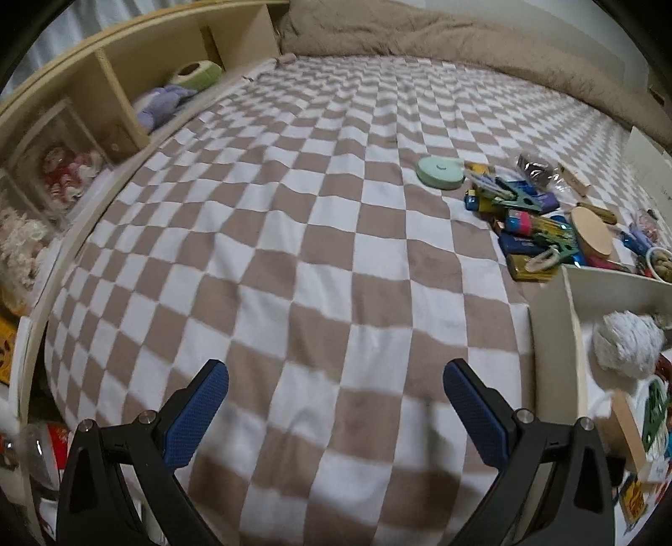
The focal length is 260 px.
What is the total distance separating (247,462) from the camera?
0.402 feet

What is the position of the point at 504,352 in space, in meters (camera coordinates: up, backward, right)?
(-0.041, -0.133, 0.108)

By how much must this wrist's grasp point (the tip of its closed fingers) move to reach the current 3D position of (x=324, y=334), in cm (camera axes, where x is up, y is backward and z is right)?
(0.6, -2.2, -0.5)

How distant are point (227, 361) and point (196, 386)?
0.073 metres

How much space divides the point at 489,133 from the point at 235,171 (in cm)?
37.8

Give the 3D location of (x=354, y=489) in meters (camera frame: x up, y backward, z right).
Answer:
(-0.111, -0.111, 0.012)

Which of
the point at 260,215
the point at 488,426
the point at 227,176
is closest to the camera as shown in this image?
the point at 488,426

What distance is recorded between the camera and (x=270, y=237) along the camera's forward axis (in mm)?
198

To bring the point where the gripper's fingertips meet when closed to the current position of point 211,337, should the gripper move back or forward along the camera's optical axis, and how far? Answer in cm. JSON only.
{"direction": "forward", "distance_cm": 3.1}

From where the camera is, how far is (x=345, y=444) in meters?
0.124

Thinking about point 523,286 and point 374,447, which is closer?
point 374,447

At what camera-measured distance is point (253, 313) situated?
0.166 m

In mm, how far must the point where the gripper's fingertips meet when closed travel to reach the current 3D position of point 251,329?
61

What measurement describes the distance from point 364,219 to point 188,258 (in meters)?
0.154

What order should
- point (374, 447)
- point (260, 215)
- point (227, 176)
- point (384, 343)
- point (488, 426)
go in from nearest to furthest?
1. point (488, 426)
2. point (374, 447)
3. point (384, 343)
4. point (260, 215)
5. point (227, 176)

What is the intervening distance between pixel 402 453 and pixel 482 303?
0.107 m

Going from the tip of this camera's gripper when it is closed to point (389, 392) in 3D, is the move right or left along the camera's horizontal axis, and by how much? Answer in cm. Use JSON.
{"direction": "right", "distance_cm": 3.1}

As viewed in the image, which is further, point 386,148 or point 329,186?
point 386,148

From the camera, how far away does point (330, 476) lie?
0.379ft

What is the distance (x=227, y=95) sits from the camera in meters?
0.429

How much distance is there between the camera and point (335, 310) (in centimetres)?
16.0

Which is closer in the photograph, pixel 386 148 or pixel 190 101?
pixel 386 148

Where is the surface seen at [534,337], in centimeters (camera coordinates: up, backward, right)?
(-3.4, -13.4, 13.7)

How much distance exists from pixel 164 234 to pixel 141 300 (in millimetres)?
76

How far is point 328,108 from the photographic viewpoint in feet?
1.138

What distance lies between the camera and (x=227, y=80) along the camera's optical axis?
477 millimetres

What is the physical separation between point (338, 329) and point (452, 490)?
12.2 centimetres
